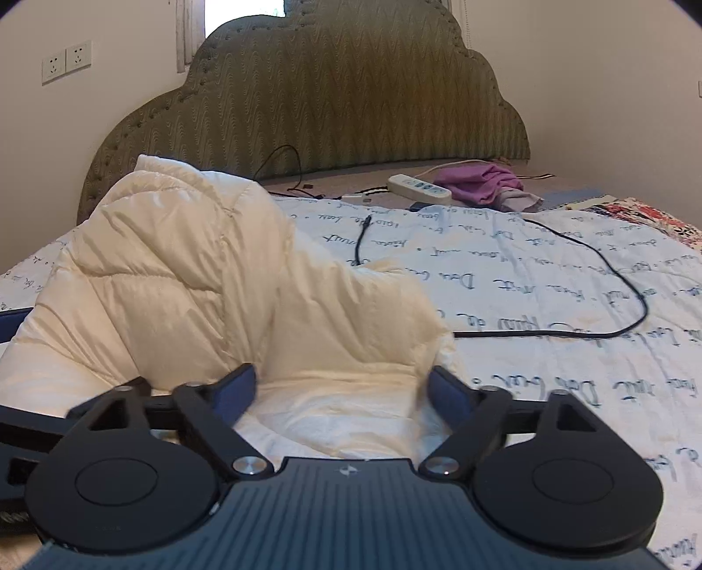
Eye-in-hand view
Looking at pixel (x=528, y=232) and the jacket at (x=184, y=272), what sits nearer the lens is the jacket at (x=184, y=272).
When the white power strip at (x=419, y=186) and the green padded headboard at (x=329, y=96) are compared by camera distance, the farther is the green padded headboard.
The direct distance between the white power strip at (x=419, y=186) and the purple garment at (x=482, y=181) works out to 158 mm.
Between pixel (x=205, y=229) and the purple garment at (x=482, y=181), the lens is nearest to pixel (x=205, y=229).
